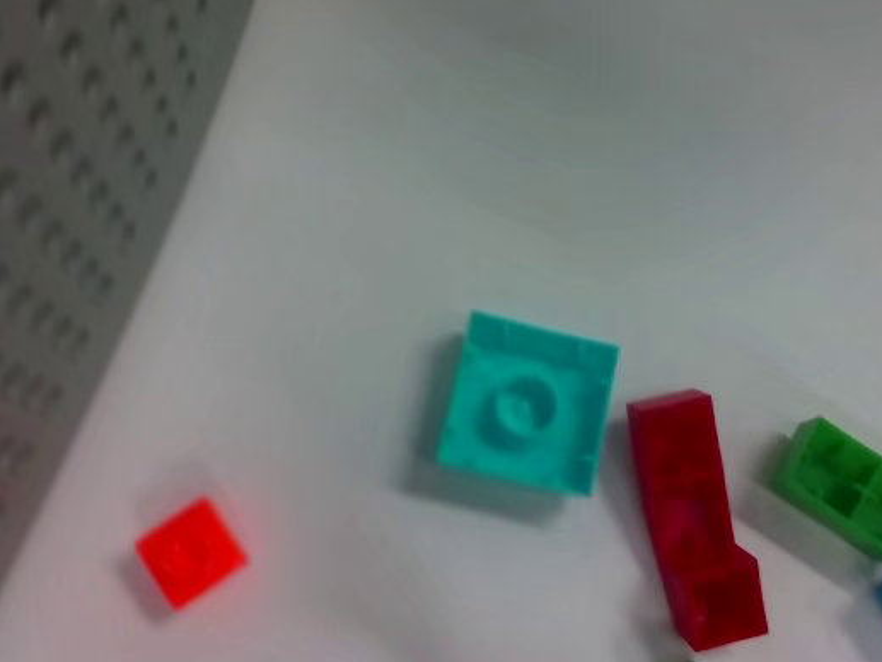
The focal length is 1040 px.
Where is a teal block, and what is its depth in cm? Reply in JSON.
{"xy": [528, 408], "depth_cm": 21.1}
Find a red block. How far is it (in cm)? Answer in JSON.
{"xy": [191, 553], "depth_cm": 19.6}
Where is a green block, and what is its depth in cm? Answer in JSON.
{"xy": [874, 504], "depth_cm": 21.1}
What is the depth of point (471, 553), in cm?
20.9
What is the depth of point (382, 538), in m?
0.21
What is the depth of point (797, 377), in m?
0.22
